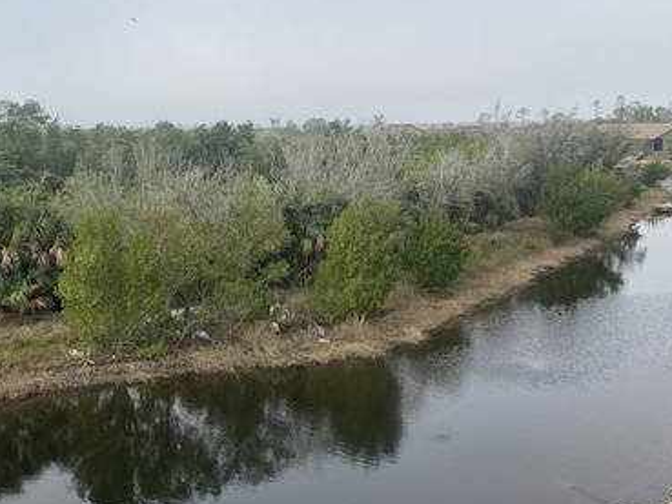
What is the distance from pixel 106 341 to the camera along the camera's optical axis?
26.9 meters

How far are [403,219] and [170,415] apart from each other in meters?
16.2

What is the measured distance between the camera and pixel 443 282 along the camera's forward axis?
3628 cm

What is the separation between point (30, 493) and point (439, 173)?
28.4 meters

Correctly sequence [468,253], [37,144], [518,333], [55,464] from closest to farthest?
[55,464]
[518,333]
[468,253]
[37,144]

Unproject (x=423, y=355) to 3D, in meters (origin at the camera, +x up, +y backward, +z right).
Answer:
(-3.92, -29.38, 3.30)

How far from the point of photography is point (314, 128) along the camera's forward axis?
234ft

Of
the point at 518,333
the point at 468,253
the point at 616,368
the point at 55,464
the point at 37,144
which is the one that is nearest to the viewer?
the point at 55,464

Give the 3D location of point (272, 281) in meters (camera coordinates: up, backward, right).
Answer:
(-1.17, -31.19, -2.54)

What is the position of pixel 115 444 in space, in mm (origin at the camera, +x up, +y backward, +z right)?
(-5455, -21962, -6224)

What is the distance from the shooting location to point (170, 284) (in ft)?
90.0

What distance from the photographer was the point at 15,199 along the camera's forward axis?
1212 inches

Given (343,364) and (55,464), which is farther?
(343,364)

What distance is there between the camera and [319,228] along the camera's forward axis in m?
33.2

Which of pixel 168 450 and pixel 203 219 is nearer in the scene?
pixel 168 450

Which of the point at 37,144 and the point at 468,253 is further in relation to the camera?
the point at 37,144

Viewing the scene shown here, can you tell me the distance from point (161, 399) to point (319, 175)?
47.9 feet

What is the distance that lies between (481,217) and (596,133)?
1012 inches

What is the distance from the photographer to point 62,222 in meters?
29.8

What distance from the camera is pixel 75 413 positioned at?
23.8m

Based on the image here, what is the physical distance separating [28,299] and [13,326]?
3.78 feet

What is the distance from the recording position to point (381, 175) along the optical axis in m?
37.5

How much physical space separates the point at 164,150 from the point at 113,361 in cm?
2944
